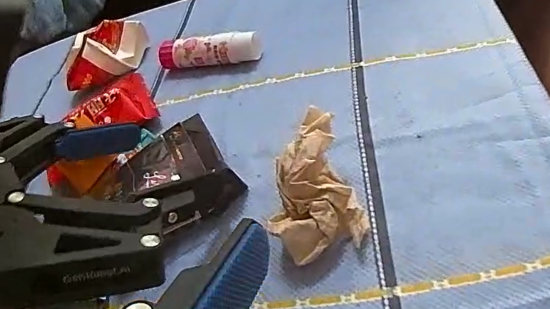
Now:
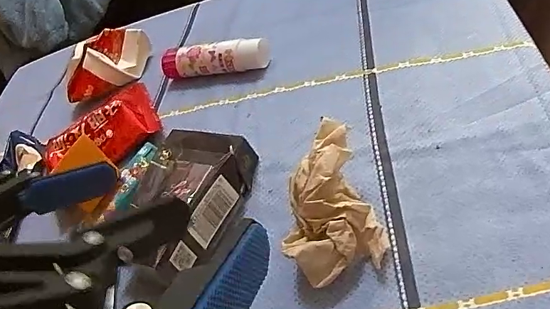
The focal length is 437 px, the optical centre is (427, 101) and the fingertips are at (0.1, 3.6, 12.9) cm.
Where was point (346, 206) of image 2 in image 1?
[328, 188]
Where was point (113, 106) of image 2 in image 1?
[111, 94]
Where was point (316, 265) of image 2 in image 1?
[300, 242]
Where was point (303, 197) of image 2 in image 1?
[288, 178]
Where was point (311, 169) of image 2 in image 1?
[297, 152]
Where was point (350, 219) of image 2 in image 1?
[332, 200]
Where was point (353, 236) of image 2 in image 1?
[335, 216]
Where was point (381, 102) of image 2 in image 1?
[367, 93]
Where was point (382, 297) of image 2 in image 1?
[361, 275]
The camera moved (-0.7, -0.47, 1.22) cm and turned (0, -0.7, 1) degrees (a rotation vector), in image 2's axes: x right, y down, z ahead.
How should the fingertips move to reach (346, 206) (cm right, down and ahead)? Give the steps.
Same point in image 1: (328, 188)
Lens distortion: small
Corrected for the turn = (328, 188) rotated by (0, 0.7, -1) degrees = (335, 189)
Shift in y = 189 - 206 = -17 px
Pixels from centre = 189 - 101 = 88 px
Depth = (focal length * move down - pixels from centre * move ahead) / shift = (437 * (-0.47) - 88 * 1.22) / (-17) = (-205.39 - 107.36) / (-17) = -312.75 / (-17) = 18.4 cm
Right of the camera ~ -3.5 cm
Down from the camera ~ 4.6 cm
From the fingertips = (right, down, depth) - fingertips = (-3.5, 4.6, 18.4) - (0.1, 3.6, 12.9) = (-3.6, 1.0, 5.5) cm
If I closed now, would that point be between the fingertips? no
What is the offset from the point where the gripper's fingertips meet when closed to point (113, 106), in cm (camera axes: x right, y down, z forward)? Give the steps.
Same point in image 1: (111, 94)
Lens distortion: too large to triangulate
Depth by eye ~ 24.9 cm
Right of the camera ~ -22.1 cm
Down from the camera ~ 0.4 cm
From the fingertips = (right, down, depth) - fingertips = (-22.1, 0.4, 24.9) - (0.1, 3.6, 12.9) = (-22.2, -3.2, 12.0) cm
If I closed now, would that point be between the fingertips? no
